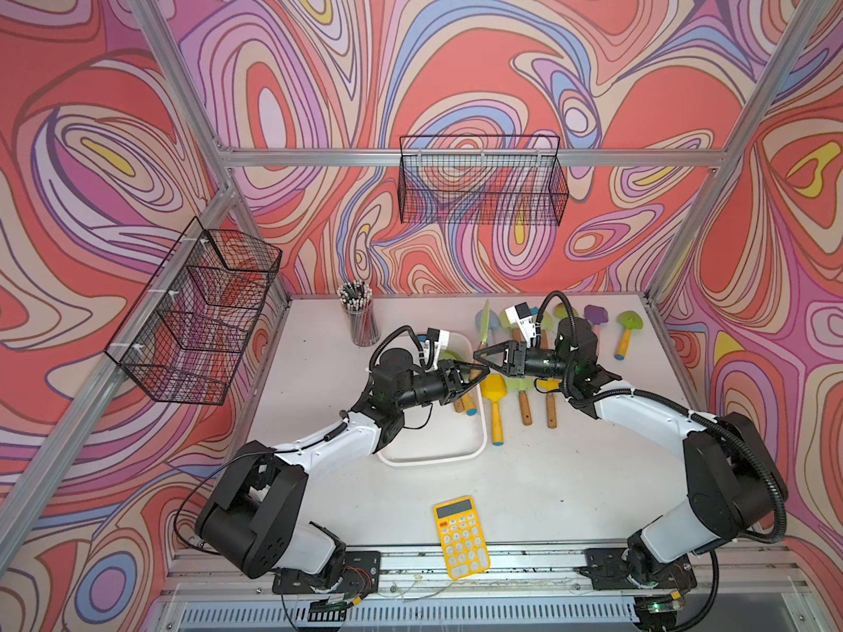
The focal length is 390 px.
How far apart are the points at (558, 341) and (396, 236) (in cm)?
61.7
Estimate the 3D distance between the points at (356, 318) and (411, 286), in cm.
27.6
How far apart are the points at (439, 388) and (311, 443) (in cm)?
26.1
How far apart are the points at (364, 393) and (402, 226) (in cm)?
56.6
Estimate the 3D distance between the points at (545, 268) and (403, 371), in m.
0.72
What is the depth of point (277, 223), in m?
1.05
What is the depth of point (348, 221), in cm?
106.7
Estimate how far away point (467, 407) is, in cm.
94.0
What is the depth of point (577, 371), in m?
0.68
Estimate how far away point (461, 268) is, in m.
1.20
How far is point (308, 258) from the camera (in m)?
1.15
